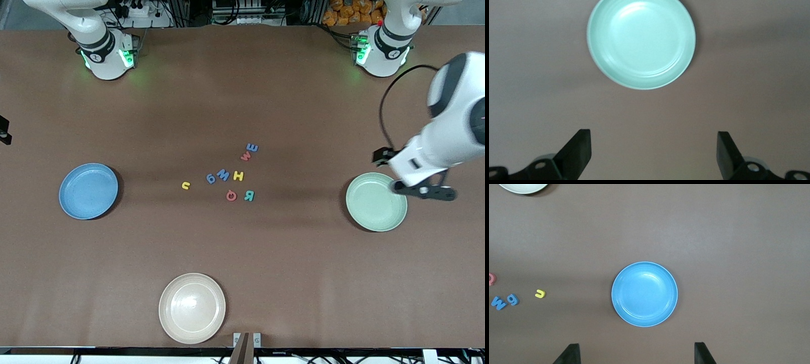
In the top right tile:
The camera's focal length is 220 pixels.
In the wrist-mounted camera's picture, how far above or below the tool's aim does the green plate near column 641, row 36 appear? Roughly is fine. Answer in a sentence. Relative to where the jaws point in the wrist view, the green plate near column 641, row 36 is 9 cm up.
The green plate near column 641, row 36 sits on which side of the fingers, left or right? Answer in a sentence. To center on the green plate near column 641, row 36, the arm must translate left.
How far forward along the approach axis does the green plate near column 641, row 36 sit relative to the gripper's fingertips? Roughly is fine. Answer in a sentence. The fingertips would come level with the green plate near column 641, row 36 after a forward move of 26 cm.
